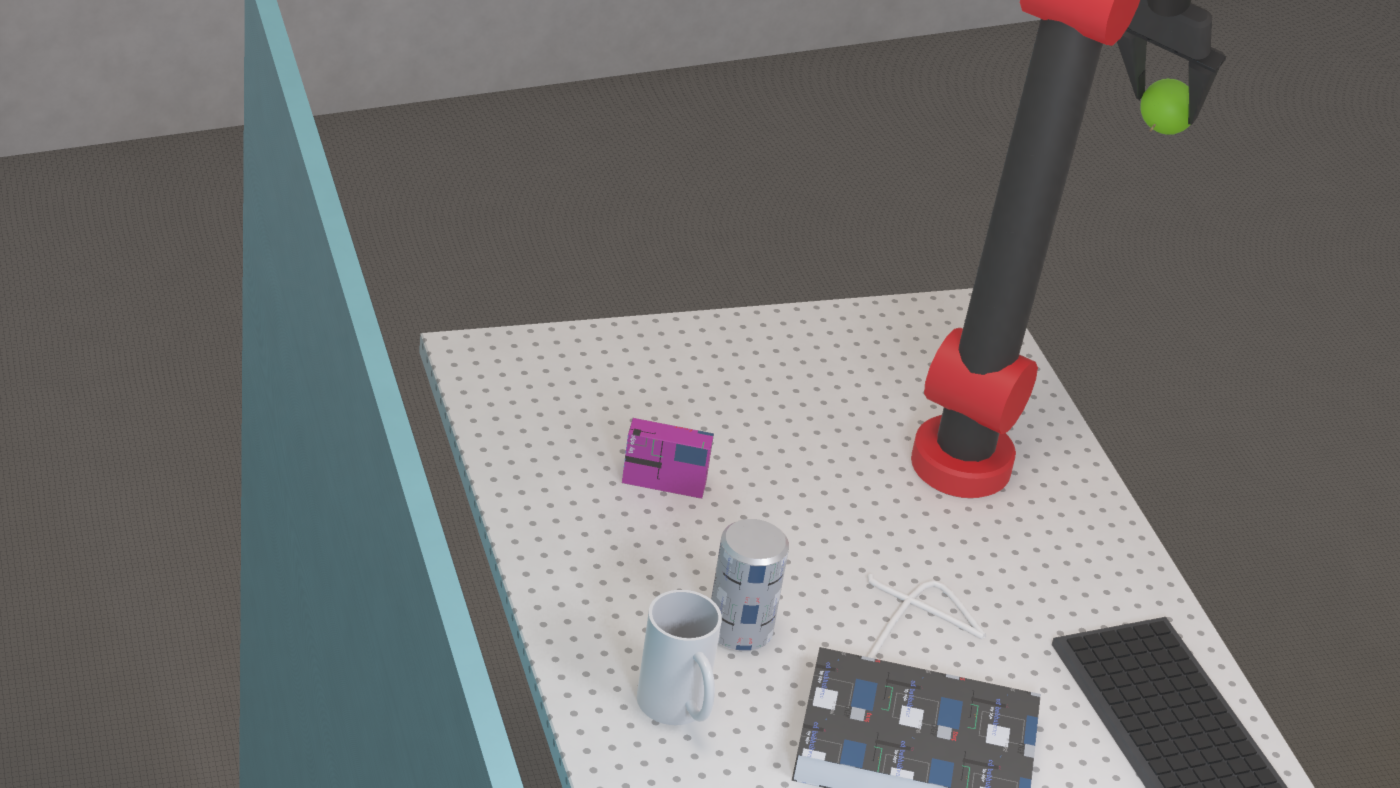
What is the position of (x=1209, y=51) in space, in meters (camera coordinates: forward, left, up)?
(2.722, -0.548, 0.369)

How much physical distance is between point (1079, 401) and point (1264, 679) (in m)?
0.691

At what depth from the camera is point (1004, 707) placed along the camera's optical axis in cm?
240.9

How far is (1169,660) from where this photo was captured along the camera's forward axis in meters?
2.516

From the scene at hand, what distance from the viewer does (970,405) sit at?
2639 mm

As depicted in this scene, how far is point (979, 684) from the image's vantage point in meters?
2.430

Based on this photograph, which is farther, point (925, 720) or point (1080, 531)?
point (1080, 531)

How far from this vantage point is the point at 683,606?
2.383 m

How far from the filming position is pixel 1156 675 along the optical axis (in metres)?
2.496

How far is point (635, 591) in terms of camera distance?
2.528 metres

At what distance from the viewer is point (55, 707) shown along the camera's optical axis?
3.556m

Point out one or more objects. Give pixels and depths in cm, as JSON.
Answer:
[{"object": "book", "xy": [912, 728], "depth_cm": 237.3}]

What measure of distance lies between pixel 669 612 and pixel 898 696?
9.17 inches

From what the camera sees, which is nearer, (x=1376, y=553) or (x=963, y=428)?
(x=963, y=428)

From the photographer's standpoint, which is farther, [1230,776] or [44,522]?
[44,522]

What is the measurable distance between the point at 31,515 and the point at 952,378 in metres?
1.783

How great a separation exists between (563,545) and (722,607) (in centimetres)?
20.7

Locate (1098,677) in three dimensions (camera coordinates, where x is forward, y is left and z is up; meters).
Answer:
(2.484, -0.391, -0.278)
